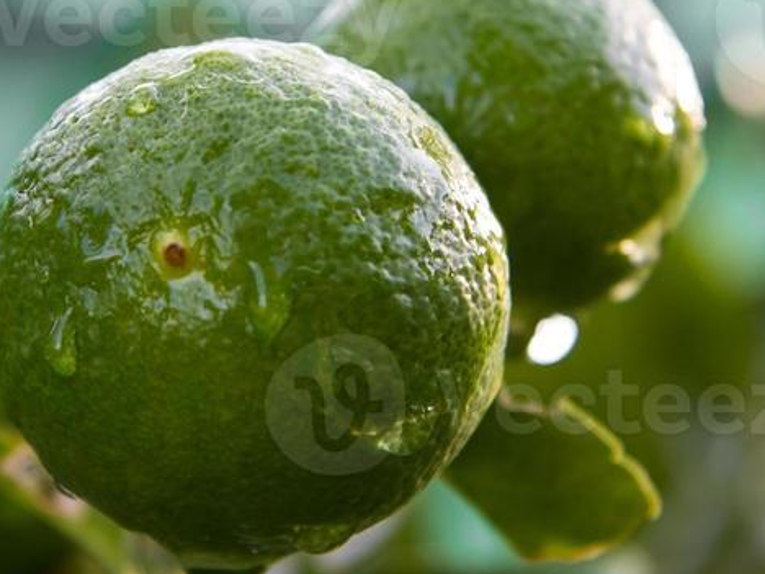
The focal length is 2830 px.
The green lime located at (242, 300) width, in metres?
0.037 meters

